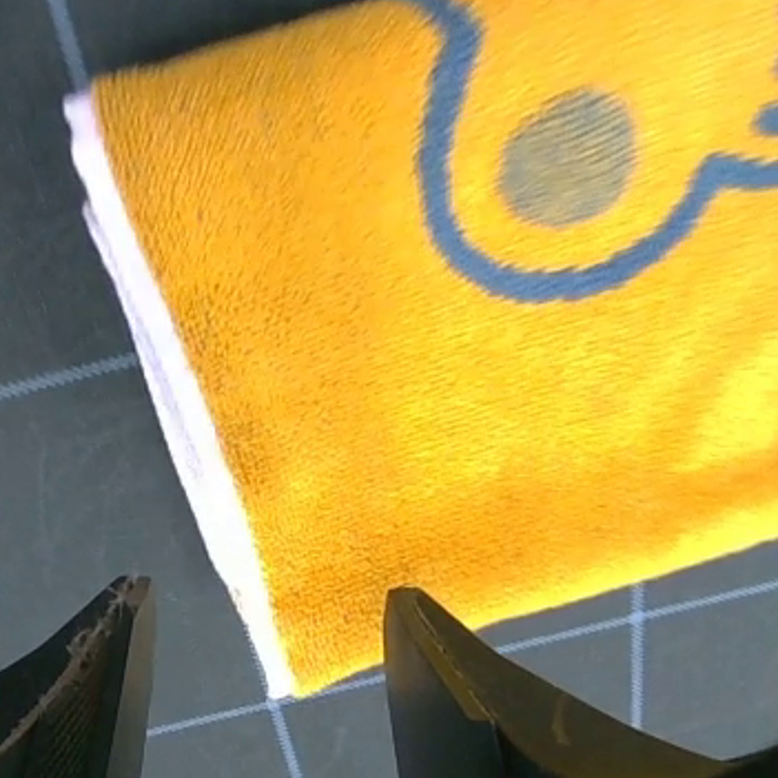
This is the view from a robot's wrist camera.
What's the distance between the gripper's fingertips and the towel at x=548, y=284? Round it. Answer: approx. 8 cm
